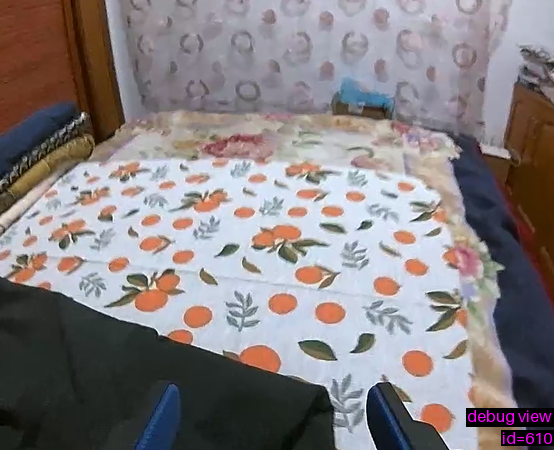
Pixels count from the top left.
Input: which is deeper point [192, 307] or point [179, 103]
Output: point [179, 103]
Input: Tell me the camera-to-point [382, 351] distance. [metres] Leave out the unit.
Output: 0.23
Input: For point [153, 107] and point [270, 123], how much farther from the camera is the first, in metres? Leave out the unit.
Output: 0.96
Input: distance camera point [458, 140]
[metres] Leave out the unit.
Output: 1.39
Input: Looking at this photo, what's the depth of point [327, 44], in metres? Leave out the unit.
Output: 1.99
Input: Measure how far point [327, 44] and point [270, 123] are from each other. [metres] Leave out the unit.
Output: 0.92
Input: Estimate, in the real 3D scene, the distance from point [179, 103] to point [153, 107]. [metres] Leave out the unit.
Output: 0.21
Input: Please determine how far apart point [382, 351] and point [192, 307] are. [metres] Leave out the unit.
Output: 0.15
